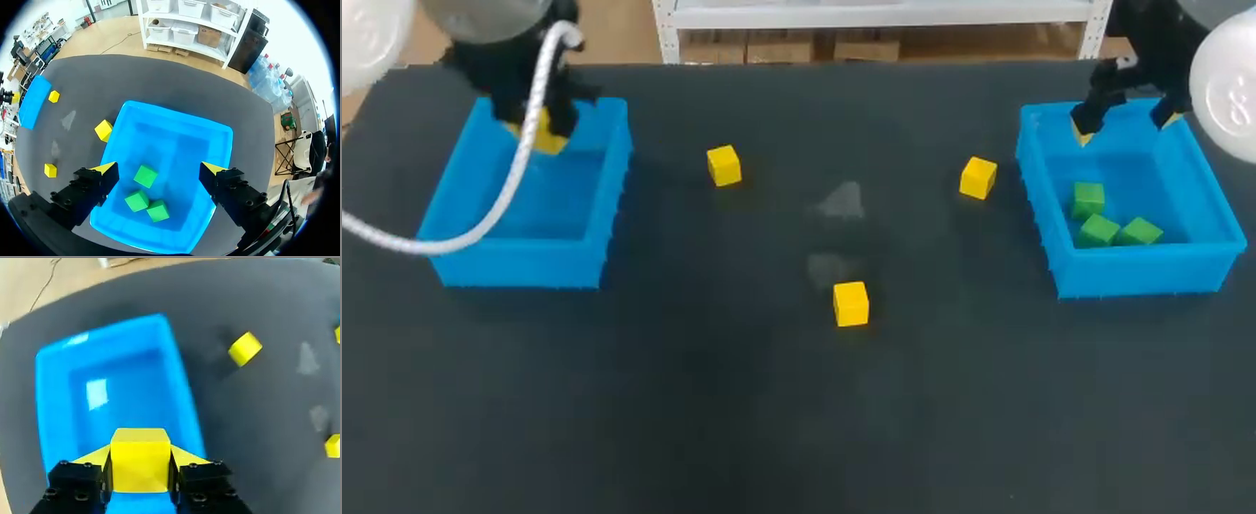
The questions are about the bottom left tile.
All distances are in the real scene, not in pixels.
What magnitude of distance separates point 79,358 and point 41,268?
1.87 metres

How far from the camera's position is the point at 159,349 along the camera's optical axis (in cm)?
26.5

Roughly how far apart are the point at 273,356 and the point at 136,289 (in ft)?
0.85

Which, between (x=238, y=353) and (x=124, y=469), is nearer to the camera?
(x=124, y=469)

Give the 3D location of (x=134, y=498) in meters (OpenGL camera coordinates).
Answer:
(-0.041, -0.151, -0.215)

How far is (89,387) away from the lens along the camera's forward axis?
253 mm

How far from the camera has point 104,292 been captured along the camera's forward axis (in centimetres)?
29.6

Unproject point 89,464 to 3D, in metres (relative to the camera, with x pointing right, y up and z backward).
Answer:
(-0.041, -0.042, -0.086)

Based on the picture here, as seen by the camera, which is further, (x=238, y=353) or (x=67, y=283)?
(x=67, y=283)

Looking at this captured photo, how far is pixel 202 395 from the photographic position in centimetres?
25.3

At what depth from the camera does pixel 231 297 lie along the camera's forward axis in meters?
0.29

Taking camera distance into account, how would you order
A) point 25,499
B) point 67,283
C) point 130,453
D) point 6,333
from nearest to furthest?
point 130,453
point 25,499
point 6,333
point 67,283

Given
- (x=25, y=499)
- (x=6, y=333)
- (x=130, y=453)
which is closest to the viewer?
(x=130, y=453)

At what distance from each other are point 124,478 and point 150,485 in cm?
1.7

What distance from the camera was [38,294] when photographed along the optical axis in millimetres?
1153

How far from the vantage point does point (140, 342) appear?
236 mm

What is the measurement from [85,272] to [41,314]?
1259 mm

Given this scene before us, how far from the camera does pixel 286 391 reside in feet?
0.83

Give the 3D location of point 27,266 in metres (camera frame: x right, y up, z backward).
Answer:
(-1.508, 1.320, -1.275)

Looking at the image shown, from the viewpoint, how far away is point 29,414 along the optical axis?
243mm

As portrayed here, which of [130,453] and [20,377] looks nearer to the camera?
[130,453]

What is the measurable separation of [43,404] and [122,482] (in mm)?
146

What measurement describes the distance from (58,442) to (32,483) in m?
0.13
